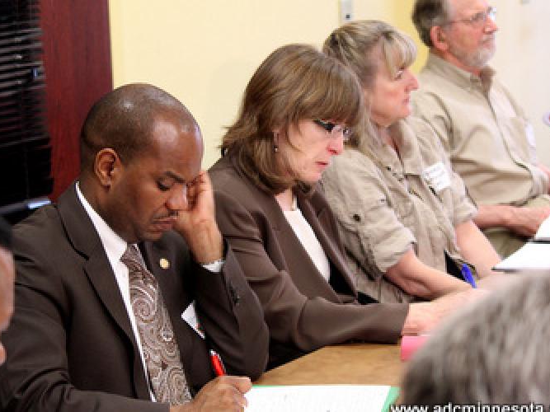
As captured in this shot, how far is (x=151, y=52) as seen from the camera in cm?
689

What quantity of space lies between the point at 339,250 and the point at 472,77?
324 centimetres

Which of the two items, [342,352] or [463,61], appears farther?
[463,61]

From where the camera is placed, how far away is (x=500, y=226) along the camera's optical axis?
8627 millimetres

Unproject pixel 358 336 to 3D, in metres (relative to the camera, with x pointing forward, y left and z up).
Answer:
(5.00, -0.22, -0.34)

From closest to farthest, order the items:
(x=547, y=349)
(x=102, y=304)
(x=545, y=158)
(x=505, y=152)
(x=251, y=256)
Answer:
(x=547, y=349)
(x=102, y=304)
(x=251, y=256)
(x=505, y=152)
(x=545, y=158)

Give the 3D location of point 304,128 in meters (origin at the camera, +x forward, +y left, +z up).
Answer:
(5.90, -0.09, 0.24)

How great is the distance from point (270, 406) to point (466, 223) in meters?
3.81

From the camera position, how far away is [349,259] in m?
6.52

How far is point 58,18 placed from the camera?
599 cm

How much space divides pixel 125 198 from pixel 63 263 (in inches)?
12.0

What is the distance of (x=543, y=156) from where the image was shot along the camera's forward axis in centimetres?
1425

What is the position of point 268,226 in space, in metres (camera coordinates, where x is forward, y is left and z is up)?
(5.52, 0.02, -0.06)

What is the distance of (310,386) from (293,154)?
176 cm

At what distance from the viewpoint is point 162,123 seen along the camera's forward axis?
434 centimetres

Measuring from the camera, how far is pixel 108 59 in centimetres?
643

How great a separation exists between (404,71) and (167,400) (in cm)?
309

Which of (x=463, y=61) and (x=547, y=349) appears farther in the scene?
(x=463, y=61)

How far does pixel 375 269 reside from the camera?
6430mm

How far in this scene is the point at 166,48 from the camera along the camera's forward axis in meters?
7.04

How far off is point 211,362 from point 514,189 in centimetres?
450

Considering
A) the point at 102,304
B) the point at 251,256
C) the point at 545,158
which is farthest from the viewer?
the point at 545,158

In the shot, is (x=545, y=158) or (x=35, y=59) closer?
(x=35, y=59)
